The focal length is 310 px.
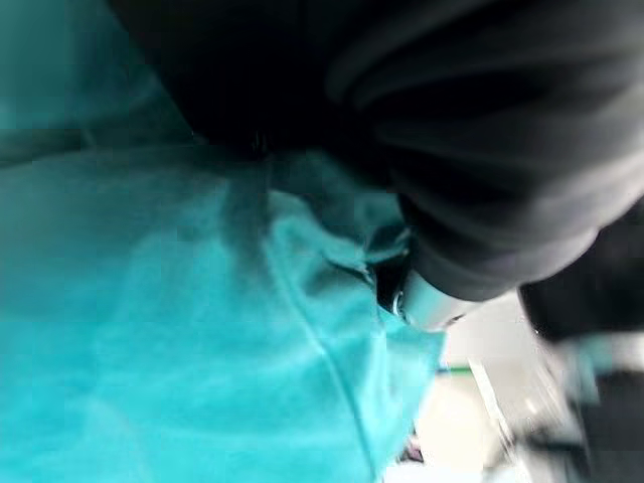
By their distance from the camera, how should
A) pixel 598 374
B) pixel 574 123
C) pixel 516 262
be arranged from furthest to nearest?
pixel 598 374 → pixel 516 262 → pixel 574 123

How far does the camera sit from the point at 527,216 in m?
0.066

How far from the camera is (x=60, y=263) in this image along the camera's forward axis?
0.066 meters

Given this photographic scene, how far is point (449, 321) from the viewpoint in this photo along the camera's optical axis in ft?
0.330

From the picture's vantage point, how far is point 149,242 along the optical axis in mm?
73

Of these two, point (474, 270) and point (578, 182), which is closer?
point (578, 182)

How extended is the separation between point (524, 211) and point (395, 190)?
0.110 ft

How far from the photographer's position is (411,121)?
0.072m

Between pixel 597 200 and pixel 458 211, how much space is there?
2.5 centimetres

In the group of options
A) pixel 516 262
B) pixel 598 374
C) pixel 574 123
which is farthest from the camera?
pixel 598 374

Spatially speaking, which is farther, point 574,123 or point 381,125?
point 381,125

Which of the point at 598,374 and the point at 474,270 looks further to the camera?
the point at 598,374

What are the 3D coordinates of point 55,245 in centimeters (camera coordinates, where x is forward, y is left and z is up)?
(6.7, 5.8, 0.3)

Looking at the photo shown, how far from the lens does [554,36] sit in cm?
4.8

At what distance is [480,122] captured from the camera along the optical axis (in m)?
0.060

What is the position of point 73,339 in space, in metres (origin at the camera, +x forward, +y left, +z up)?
(0.064, 0.052, -0.016)

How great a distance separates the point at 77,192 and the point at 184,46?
0.048m

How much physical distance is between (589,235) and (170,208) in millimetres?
99

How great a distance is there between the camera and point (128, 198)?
0.276 feet

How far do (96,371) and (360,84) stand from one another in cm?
8.7

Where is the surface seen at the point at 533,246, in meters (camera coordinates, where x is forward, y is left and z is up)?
(0.071, -0.046, 0.003)

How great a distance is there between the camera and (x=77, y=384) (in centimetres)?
7.0

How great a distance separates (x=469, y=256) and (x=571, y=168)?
3.0 cm
